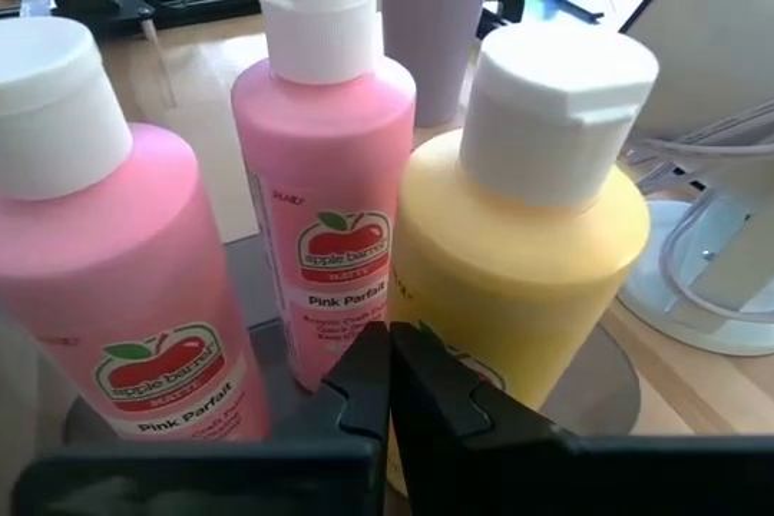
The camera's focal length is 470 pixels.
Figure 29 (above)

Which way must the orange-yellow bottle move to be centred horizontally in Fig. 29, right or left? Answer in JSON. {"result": "left"}
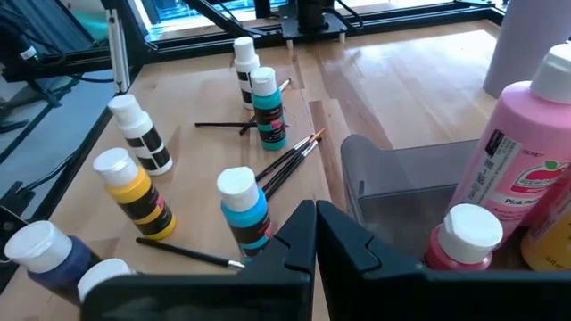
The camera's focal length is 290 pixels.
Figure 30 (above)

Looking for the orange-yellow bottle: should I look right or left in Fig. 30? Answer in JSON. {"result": "left"}
